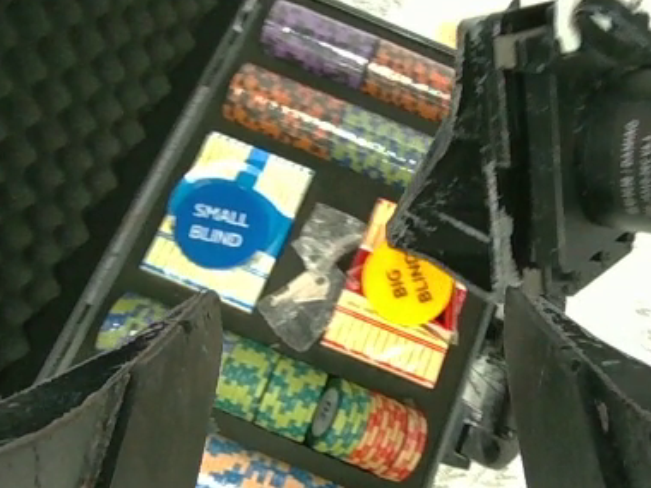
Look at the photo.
forward distance from the gripper tips along the gripper's axis to the reddish deck:
109mm.
the blue disc at (225,214) forward offset from fingertips along the gripper's axis:
158mm.
claw tip to the yellow disc at (403,285) distance:
216mm.
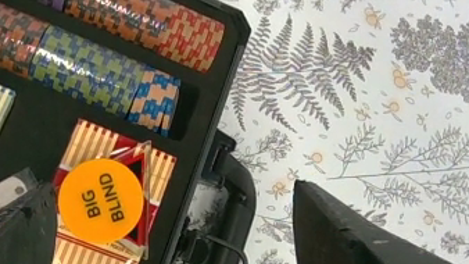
forward distance from the gripper tips along the gripper's axis to the orange BIG BLIND disc:
92mm.
the case handle forward offset from fingertips along the gripper's axis:
104mm.
claw tip to the reddish deck distance:
183mm.
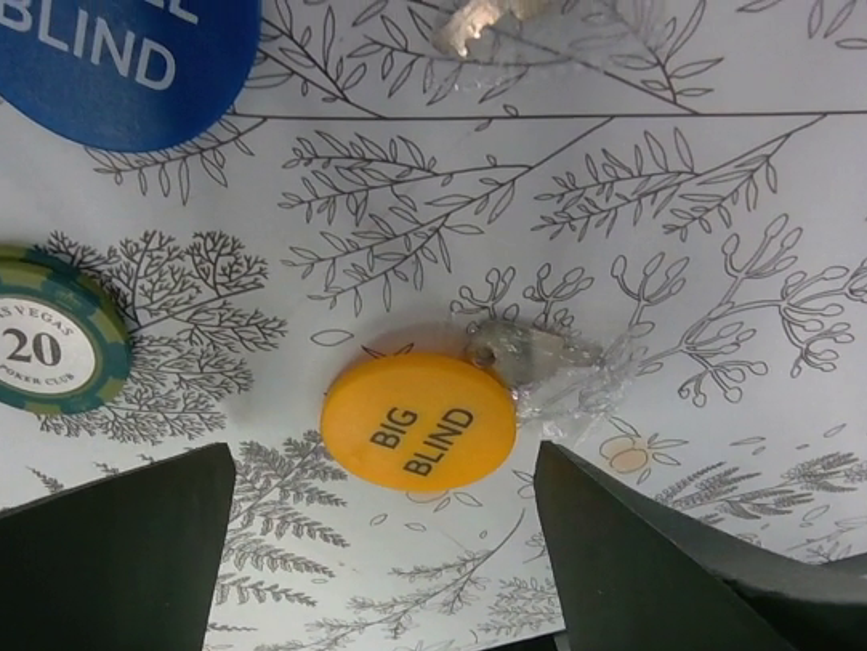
forward distance from the gripper tips along the gripper's axis to the blue SMALL BLIND disc at (98,47):
24mm.
the orange disc at (415,422) forward offset from fingertips along the gripper's axis:
9mm.
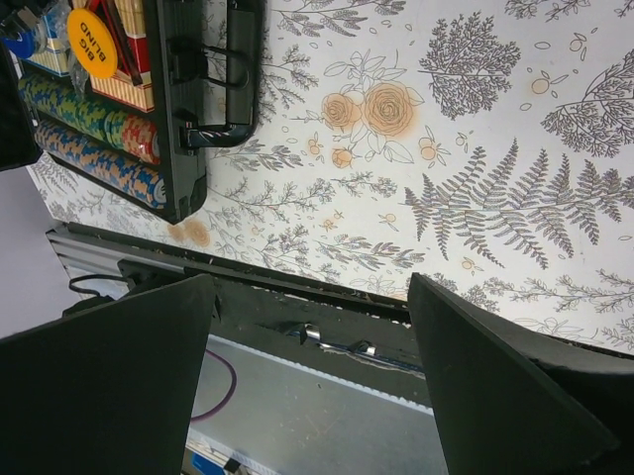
forward distance from the gripper tips along the gripper's axis to the yellow disc at (90,42):
222mm.
